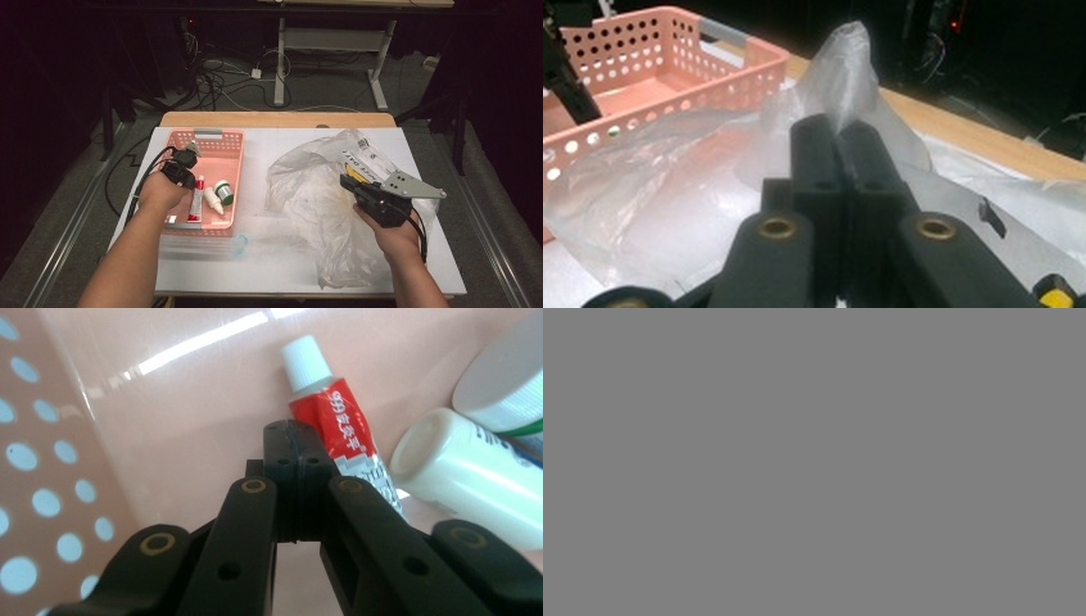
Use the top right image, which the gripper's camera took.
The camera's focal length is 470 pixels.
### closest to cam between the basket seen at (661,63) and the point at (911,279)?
the point at (911,279)

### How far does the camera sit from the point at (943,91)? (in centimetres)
193.1 cm

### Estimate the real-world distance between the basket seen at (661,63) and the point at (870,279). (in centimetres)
52.1 cm

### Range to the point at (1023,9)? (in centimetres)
168.7 cm

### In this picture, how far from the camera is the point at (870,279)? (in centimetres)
8.2 cm

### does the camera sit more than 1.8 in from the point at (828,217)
yes

